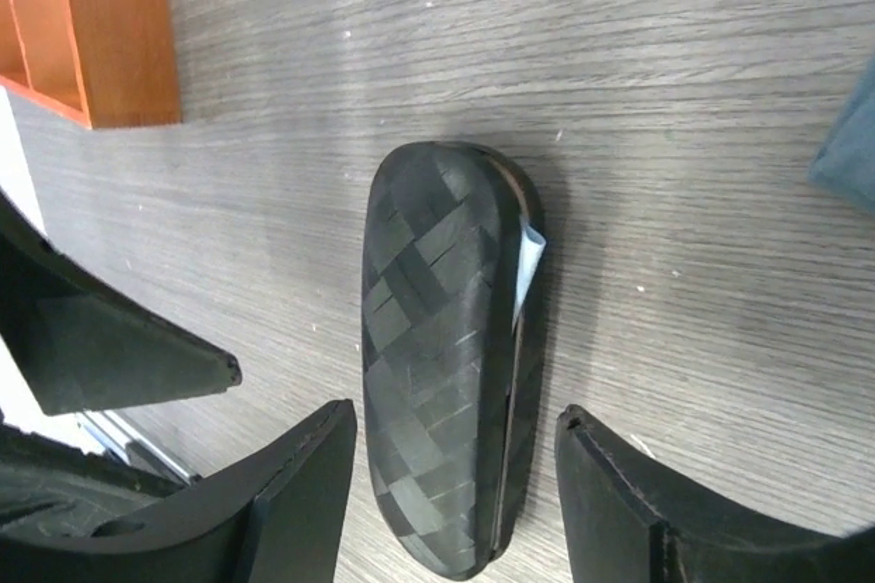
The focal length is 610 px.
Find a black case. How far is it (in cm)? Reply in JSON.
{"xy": [450, 365], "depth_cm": 18.5}
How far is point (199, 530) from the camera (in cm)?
7.1
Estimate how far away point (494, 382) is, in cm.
18.5
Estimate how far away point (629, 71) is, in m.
0.160
